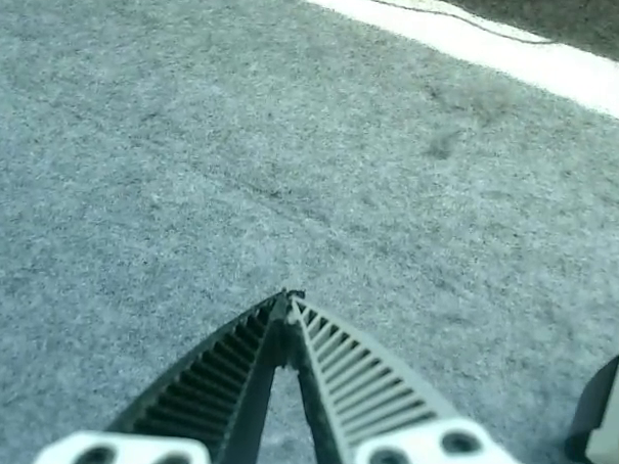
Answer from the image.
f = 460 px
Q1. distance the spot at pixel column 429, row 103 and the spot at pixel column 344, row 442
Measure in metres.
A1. ~0.234 m

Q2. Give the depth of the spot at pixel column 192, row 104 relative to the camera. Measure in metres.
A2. ~0.269 m

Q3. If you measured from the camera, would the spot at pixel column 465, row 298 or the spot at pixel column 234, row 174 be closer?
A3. the spot at pixel column 465, row 298

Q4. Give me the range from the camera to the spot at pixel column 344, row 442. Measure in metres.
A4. ~0.078 m

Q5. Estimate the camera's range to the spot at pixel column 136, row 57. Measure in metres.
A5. ~0.288 m

